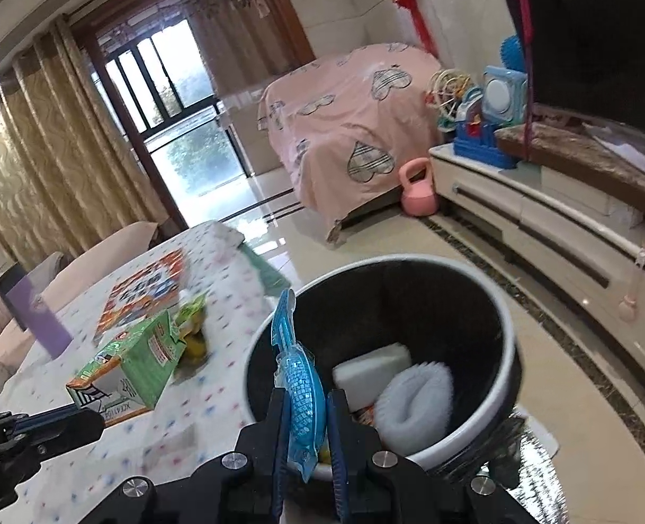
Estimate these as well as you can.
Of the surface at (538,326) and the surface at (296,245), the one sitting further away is the surface at (296,245).
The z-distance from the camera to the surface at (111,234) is 2.11 metres.
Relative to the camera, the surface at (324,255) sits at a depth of 1.46 metres.
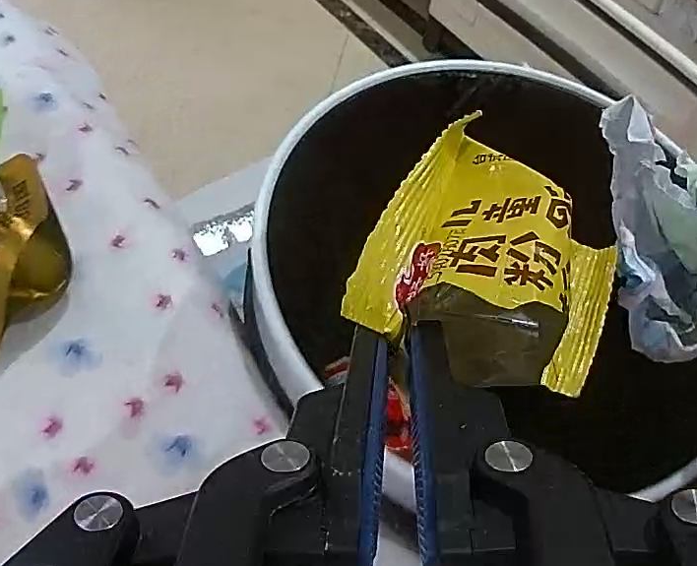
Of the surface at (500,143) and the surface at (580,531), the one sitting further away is the surface at (500,143).
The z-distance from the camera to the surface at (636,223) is 0.15 metres.
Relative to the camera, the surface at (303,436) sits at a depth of 0.09 metres.
